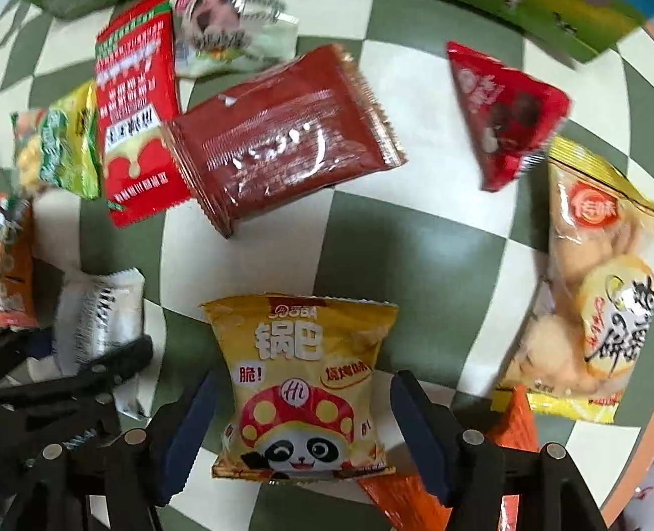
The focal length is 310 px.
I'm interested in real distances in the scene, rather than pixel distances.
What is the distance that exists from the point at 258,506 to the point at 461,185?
211 millimetres

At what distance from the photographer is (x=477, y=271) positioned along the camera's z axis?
11.9cm

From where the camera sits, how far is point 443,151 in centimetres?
11.3

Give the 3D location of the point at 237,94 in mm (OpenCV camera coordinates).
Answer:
(-36, -74, 114)

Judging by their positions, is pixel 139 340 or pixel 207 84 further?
pixel 139 340

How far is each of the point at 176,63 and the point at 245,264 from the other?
11.1 centimetres

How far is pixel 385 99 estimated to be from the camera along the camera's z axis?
0.370ft

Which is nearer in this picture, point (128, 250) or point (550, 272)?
point (550, 272)

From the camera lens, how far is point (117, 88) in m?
0.12

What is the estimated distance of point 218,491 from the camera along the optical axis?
0.15 m

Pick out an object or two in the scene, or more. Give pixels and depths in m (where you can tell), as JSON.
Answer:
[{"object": "biscuit bag", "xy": [601, 280]}, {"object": "orange packet", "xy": [435, 500]}, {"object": "red triangular packet", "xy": [506, 110], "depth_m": 0.096}, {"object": "dark red packet", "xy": [280, 135], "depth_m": 0.115}, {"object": "yellow panda snack bag", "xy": [305, 380]}]

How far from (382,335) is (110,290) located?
141mm

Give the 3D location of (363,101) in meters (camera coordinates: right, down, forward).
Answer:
(0.015, -0.065, 0.110)

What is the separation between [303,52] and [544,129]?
10.2 cm

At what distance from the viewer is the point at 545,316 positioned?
0.376 ft

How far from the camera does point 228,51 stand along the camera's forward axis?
11.0cm

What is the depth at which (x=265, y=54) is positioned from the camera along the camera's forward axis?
0.11 metres
